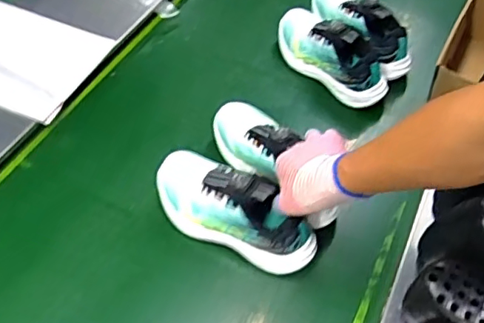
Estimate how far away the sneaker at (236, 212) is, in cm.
70.0
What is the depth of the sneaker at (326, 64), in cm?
92.4
